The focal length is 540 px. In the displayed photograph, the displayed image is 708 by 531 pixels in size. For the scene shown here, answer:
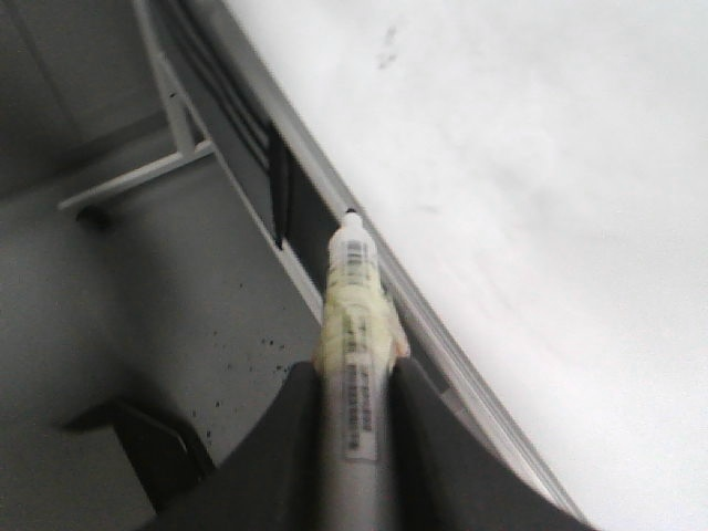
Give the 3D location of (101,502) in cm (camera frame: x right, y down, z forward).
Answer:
(-34.5, 33.4, 73.3)

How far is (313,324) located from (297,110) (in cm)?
85.5

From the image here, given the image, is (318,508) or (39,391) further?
(39,391)

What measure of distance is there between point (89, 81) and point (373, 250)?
111.2 centimetres

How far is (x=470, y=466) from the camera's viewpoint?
75 mm

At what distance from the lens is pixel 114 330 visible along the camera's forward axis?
1.147 metres

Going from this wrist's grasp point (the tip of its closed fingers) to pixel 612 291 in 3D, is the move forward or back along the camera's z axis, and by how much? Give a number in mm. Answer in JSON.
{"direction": "forward", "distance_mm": 135}

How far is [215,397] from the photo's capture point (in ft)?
3.632

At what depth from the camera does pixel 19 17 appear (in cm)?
87.7

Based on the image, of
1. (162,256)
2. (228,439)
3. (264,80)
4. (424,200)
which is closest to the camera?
(424,200)

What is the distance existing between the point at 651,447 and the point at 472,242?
128 mm

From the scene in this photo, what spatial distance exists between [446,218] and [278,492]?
9.78 inches

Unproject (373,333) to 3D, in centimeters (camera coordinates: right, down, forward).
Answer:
(0.3, 1.7, 11.5)

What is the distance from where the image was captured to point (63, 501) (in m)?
0.668

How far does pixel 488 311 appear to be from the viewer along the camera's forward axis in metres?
0.297

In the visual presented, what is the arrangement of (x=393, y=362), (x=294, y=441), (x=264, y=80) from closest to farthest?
(x=294, y=441), (x=393, y=362), (x=264, y=80)

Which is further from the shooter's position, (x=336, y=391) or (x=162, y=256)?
(x=162, y=256)

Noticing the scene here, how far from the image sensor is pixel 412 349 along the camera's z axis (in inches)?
13.23

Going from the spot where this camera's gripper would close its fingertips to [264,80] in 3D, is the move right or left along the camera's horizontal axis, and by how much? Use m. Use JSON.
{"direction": "left", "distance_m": 0.066}

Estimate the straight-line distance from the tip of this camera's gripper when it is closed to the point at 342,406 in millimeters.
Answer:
22

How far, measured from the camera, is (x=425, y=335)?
0.322m

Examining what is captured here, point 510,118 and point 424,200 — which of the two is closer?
point 510,118

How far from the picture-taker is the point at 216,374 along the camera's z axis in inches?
44.30

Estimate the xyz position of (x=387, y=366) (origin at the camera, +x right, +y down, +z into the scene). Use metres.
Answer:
(0.006, 0.023, 0.110)

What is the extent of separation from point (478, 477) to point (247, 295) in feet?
3.779

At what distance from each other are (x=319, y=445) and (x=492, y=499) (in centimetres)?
3.5

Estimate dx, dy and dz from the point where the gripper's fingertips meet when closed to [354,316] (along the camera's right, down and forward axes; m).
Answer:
(-0.002, -0.018, 0.001)
